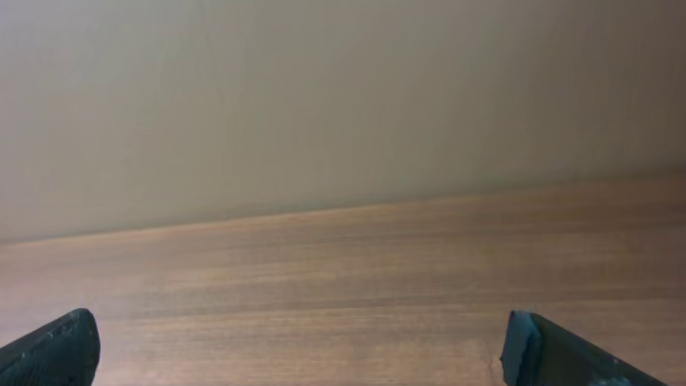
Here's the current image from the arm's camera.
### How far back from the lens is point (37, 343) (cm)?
7.1 centimeters

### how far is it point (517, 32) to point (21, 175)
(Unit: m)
0.801 meters

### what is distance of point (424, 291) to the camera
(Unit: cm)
45.3 centimeters

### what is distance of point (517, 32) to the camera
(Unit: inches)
22.1 inches

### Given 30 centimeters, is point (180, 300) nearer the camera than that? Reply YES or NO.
NO

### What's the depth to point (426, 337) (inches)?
15.6 inches

